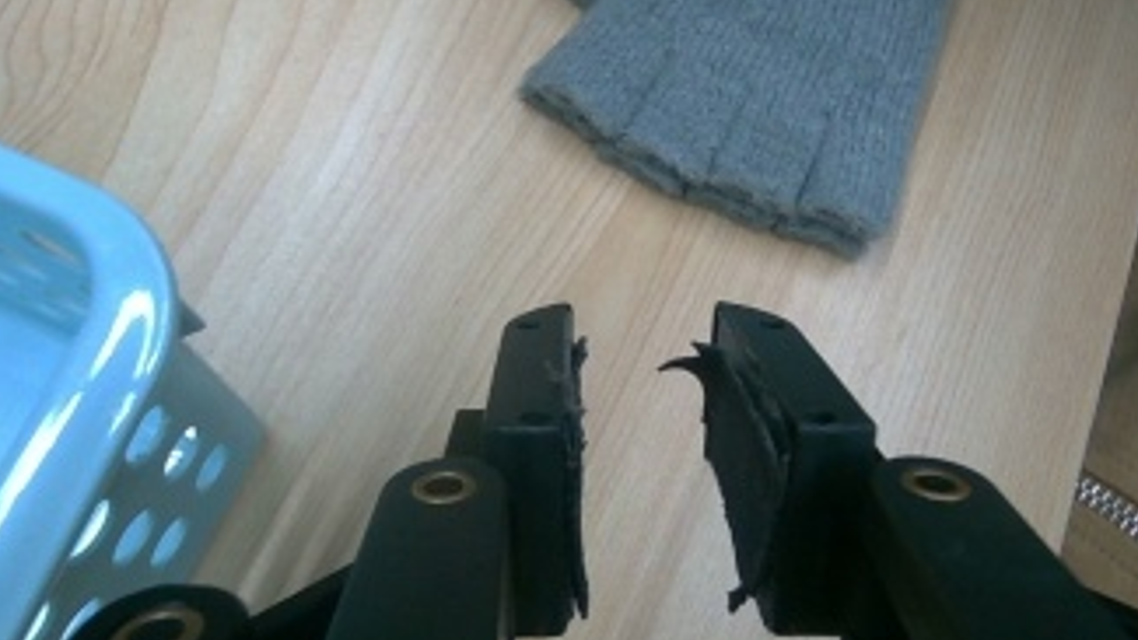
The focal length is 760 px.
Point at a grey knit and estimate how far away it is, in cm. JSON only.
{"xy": [737, 75], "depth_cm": 20.5}
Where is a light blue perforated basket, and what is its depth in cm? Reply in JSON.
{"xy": [54, 435], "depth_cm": 8.1}
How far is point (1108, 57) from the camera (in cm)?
22.3
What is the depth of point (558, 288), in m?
0.183
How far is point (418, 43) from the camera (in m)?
0.197
